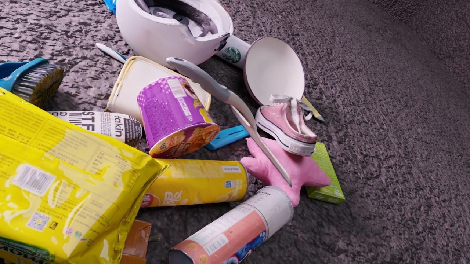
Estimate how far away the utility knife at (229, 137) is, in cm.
68.0
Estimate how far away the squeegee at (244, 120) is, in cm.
54.4
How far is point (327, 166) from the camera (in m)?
0.727
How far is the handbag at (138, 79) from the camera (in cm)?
58.2
